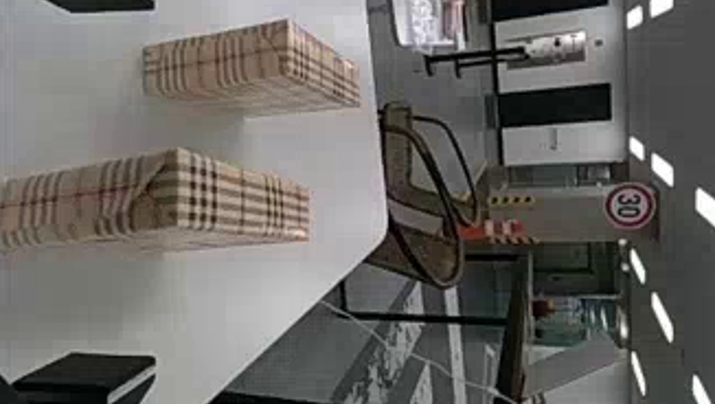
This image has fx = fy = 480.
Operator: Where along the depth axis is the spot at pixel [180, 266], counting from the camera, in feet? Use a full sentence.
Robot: The distance from the camera to the spot at pixel [180, 266] is 1.1 ft.
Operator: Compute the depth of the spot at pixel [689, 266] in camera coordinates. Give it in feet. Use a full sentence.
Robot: The distance from the camera to the spot at pixel [689, 266] is 18.8 ft.
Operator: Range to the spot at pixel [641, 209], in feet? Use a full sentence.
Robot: The depth of the spot at pixel [641, 209] is 14.6 ft.
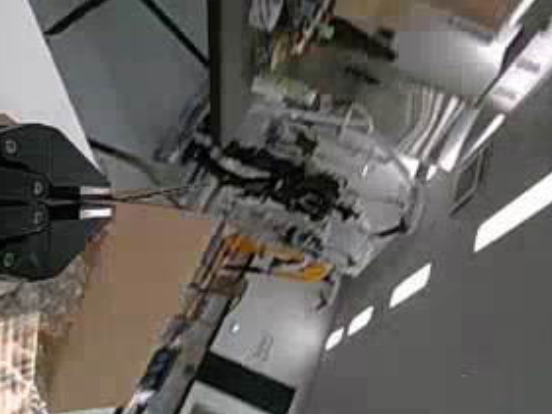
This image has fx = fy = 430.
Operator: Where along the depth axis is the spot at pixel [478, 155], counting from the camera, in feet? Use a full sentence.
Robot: The distance from the camera to the spot at pixel [478, 155] is 17.3 ft.
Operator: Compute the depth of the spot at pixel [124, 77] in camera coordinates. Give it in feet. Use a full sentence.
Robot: The distance from the camera to the spot at pixel [124, 77] is 7.0 ft.
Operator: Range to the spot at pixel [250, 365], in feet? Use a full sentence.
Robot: The depth of the spot at pixel [250, 365] is 31.1 ft.
